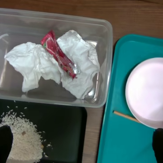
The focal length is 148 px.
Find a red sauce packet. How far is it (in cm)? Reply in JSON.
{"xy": [58, 51], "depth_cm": 36.3}
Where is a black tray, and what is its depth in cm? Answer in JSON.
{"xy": [69, 122], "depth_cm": 39.2}
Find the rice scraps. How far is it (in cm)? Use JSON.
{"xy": [21, 135], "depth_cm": 38.4}
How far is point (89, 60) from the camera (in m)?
0.382
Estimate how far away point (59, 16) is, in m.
0.313
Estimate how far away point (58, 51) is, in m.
0.363
